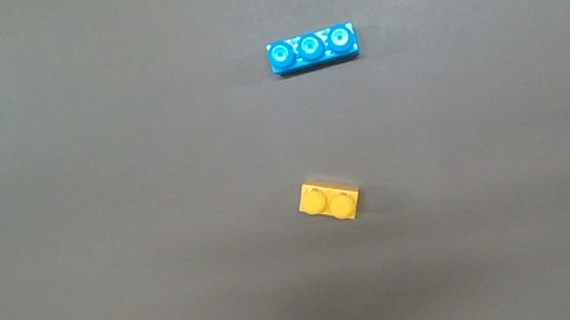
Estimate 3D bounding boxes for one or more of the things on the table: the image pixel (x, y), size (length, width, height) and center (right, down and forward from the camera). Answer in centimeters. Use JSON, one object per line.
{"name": "yellow toy brick", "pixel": [316, 197], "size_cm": [6.3, 3.3, 4.8], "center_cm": [5.0, 4.3, 57.5]}

